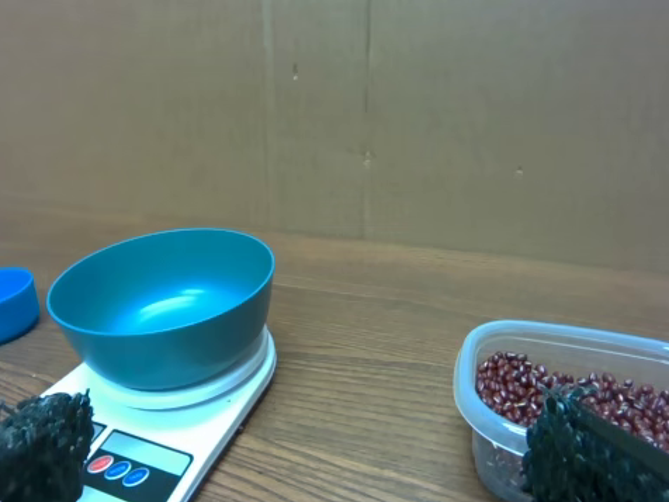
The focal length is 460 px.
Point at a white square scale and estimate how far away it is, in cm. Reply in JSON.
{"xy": [162, 436], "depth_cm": 30.7}
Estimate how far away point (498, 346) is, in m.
0.321
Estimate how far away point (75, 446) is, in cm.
8.7
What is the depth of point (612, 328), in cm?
44.3
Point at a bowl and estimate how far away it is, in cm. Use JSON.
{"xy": [159, 303], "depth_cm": 42.0}
